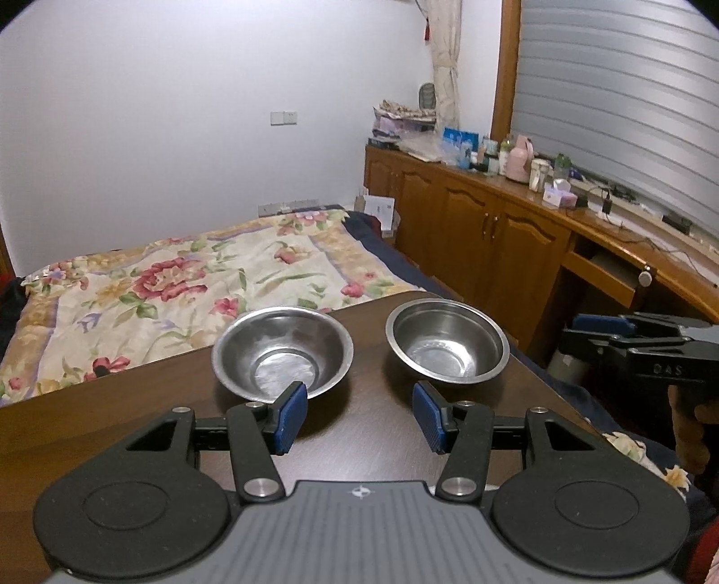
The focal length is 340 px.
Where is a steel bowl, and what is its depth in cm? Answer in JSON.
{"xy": [273, 347], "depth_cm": 34.4}
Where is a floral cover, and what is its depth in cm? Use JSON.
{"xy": [123, 309], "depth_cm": 79.9}
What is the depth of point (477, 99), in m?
1.641
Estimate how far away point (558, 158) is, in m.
1.260
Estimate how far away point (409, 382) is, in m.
0.333
